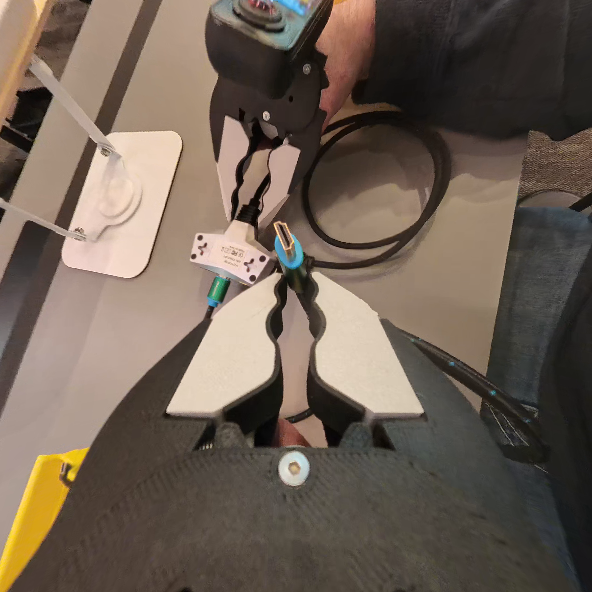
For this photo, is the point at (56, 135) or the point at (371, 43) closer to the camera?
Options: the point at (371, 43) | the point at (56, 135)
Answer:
the point at (371, 43)
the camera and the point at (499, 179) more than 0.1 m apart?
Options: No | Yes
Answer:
Yes
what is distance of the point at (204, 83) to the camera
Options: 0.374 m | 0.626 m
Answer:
0.374 m
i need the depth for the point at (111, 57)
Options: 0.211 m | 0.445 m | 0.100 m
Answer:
0.445 m
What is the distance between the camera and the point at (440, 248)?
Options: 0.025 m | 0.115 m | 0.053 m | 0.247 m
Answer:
0.247 m
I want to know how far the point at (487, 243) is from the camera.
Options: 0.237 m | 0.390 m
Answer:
0.237 m
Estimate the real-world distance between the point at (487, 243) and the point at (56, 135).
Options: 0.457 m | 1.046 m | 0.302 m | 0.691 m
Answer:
0.691 m
